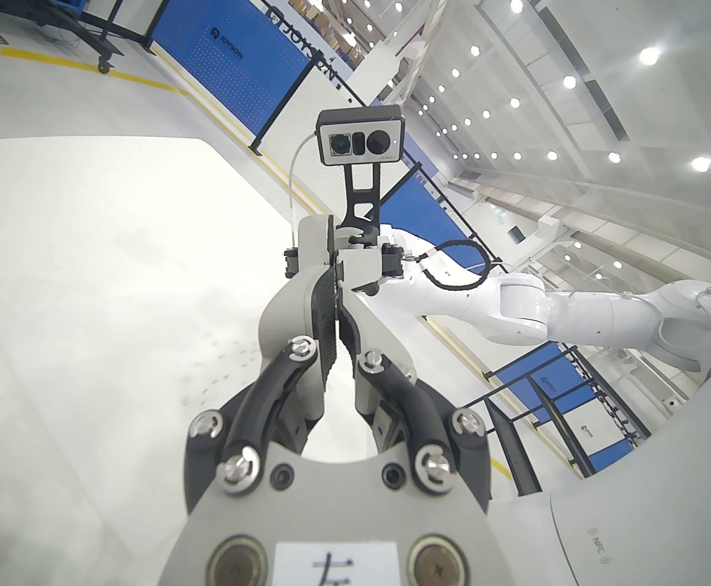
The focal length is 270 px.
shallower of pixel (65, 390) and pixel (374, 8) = pixel (65, 390)
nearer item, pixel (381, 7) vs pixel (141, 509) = pixel (141, 509)
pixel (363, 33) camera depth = 501 cm
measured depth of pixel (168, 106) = 207 cm
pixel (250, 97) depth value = 264 cm
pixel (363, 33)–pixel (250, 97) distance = 420 cm
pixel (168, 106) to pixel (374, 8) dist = 511 cm
